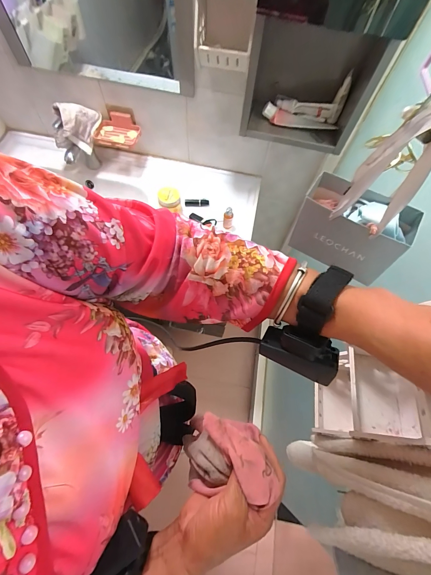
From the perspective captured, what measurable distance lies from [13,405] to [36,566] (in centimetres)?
11.1

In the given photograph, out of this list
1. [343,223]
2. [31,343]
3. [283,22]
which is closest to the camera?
[31,343]

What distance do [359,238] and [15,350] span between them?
41.8cm

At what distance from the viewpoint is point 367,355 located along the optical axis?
1.274ft

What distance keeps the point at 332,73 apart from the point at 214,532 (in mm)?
885

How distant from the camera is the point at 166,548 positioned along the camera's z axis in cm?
26.2

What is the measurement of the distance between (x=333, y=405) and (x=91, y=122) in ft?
3.042

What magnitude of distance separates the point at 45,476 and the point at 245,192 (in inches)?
34.03

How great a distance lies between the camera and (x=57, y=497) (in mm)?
195

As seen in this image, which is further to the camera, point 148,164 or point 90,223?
point 148,164

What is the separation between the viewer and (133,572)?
0.242 meters

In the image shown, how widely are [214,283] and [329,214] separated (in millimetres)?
239

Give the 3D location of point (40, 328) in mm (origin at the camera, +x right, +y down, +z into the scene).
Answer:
(-130, 31, 198)

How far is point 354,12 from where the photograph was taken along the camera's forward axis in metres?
0.632

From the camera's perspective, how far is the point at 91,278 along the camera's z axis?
227 millimetres

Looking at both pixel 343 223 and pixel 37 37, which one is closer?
pixel 343 223

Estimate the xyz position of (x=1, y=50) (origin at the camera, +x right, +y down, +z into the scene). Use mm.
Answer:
(-554, -612, 687)

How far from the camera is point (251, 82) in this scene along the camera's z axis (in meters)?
0.549

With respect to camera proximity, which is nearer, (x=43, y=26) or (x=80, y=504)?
(x=80, y=504)

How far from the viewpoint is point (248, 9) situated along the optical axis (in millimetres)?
502

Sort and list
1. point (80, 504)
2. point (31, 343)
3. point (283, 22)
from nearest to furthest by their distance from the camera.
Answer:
point (31, 343) < point (80, 504) < point (283, 22)

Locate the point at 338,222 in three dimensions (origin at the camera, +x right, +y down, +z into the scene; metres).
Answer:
(0.181, -0.095, 0.390)

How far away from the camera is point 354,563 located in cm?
34.1
